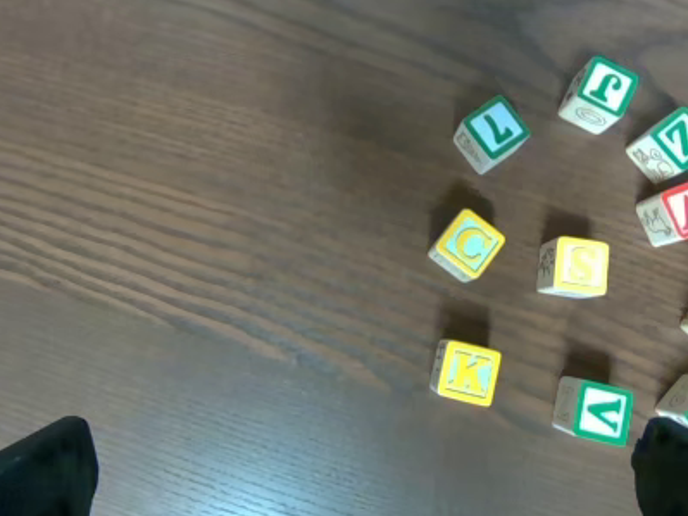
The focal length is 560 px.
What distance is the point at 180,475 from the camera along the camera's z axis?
12.80 inches

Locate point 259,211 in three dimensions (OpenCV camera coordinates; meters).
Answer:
(-0.051, -0.029, 0.346)

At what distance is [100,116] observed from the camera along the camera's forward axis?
354 millimetres

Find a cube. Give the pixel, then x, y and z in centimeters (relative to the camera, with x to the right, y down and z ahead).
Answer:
[681, 214], at (19.4, -2.5, 31.4)

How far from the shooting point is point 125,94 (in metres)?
0.36

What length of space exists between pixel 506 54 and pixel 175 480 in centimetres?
33.1

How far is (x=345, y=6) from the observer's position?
364 mm

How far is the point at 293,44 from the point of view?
0.36 metres

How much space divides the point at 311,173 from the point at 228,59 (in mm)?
92

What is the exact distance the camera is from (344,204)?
1.135 ft

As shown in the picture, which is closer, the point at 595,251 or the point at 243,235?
the point at 595,251

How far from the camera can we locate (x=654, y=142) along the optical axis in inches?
12.70

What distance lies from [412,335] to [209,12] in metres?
0.24

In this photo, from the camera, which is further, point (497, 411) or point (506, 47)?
point (506, 47)

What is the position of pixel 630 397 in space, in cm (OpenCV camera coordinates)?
(15.6, 7.6, 30.0)

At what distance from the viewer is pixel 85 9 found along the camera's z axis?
1.195 ft

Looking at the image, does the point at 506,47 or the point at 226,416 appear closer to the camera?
the point at 226,416

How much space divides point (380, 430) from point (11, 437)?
214 millimetres
